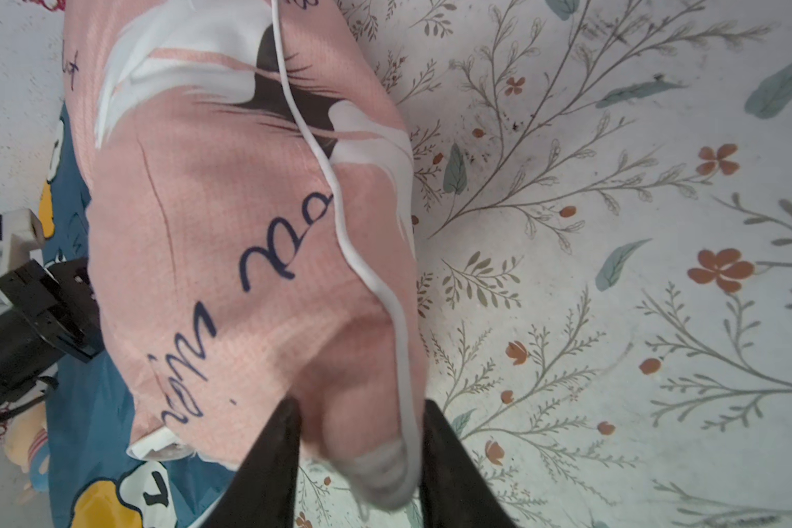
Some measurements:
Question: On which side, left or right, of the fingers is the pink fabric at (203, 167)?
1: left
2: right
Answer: 1: left

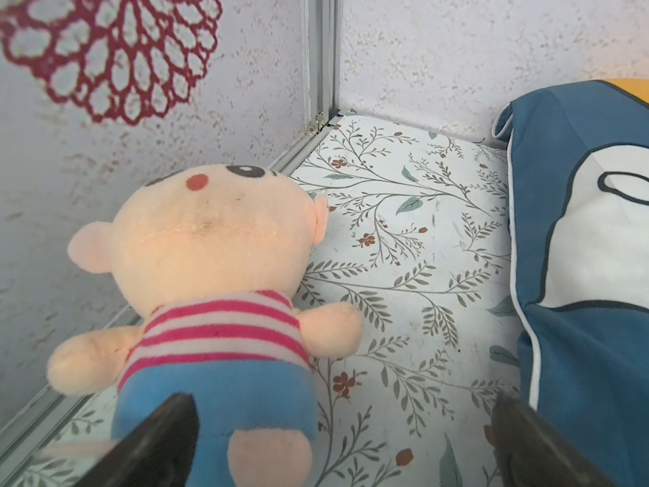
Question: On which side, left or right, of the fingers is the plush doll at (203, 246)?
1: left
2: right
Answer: 1: left

